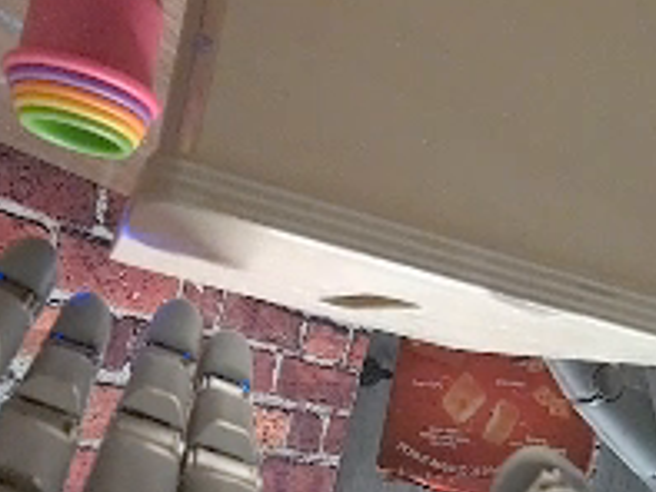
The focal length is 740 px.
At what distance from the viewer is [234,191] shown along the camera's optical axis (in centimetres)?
14.5

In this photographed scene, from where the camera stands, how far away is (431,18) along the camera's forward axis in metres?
0.162

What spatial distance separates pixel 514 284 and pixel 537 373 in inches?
17.34

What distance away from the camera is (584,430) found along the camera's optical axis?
1.813 feet

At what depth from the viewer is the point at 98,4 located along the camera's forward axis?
0.295 meters

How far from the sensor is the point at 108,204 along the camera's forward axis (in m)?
0.774

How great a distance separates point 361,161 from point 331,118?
0.010 meters

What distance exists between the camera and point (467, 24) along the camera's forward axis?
164 millimetres

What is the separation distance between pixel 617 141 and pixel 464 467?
451mm

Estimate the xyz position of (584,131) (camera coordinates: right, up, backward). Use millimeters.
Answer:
(52, 21, -167)

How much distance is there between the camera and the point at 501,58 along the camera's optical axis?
165 millimetres

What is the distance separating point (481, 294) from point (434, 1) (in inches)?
2.22

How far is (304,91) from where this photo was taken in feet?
0.504

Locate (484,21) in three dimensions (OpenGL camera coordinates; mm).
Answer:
(31, 42, -165)

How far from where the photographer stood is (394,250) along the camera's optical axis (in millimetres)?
153

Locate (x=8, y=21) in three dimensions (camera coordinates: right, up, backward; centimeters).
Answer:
(-16.7, 10.7, -37.9)
